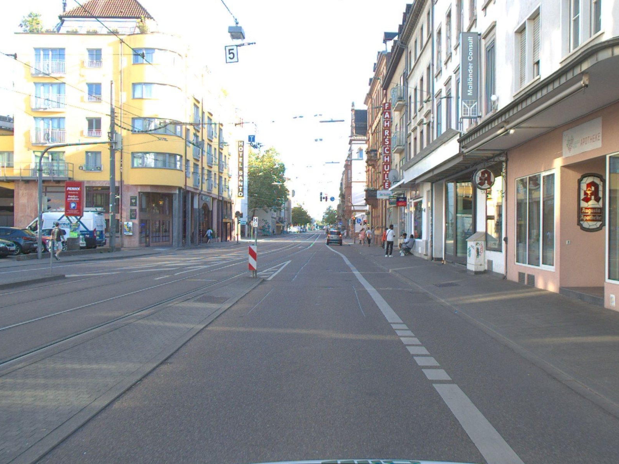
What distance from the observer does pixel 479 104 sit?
21.1 m

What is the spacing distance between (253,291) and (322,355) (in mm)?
8000

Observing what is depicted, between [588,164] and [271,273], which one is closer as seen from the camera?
[588,164]

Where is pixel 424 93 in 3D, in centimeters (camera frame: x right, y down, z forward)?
(619, -708, 3330)

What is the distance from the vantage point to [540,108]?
10.9m

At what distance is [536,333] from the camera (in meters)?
9.20

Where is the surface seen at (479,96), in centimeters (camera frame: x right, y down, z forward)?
(581, -443, 2109)

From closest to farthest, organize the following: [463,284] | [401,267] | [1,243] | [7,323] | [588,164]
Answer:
[7,323] < [588,164] < [463,284] < [401,267] < [1,243]

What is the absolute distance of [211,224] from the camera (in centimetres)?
7021

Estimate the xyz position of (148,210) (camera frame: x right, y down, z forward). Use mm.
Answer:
(-14322, -1843, 56312)

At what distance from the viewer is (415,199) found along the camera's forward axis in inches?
1428

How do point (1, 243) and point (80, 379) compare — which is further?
point (1, 243)

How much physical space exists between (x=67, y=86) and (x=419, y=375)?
52440 mm

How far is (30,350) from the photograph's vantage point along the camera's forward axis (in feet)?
28.1

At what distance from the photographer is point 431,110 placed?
30669 millimetres

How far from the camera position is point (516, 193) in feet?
55.8

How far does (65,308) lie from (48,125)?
1755 inches

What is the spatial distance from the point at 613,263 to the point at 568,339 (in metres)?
3.37

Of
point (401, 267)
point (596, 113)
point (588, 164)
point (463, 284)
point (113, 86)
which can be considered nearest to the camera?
point (596, 113)

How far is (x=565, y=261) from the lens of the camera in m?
13.6

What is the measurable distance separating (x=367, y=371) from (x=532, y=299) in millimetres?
7150

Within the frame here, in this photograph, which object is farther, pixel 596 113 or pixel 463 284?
pixel 463 284

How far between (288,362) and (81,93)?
50.7m
